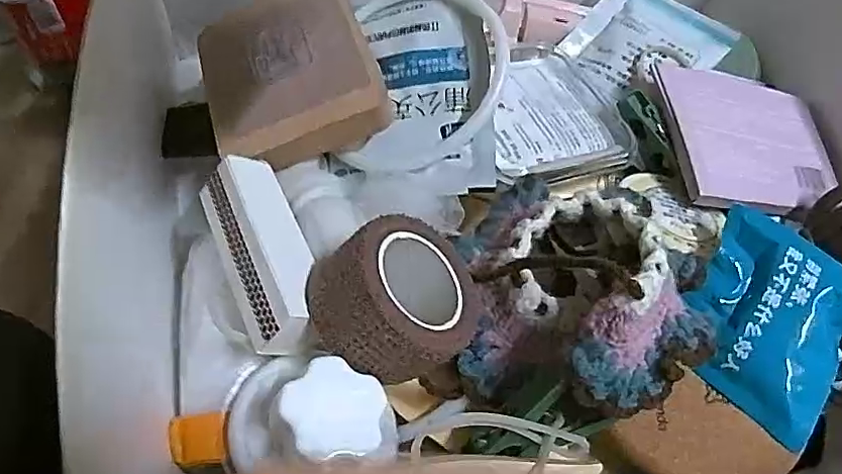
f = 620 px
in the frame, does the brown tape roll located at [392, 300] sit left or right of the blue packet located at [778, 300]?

left

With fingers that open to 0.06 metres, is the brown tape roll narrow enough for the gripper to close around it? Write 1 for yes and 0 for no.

1

